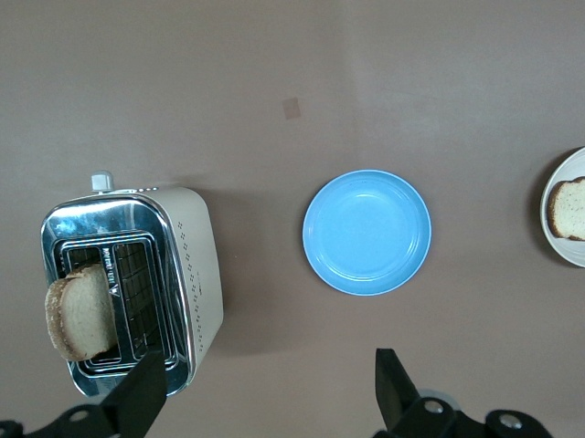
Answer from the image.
Relative to the point where the closed fingertips meet, find the position of the toaster along the camera axes x right, y down, z forward. Give the answer in meters.
Answer: (-0.116, 0.007, 0.249)
From the gripper's fingertips, what is the position of the toast, in meters? Axes: x right, y down, z forward.
Answer: (-0.222, 0.032, 0.216)
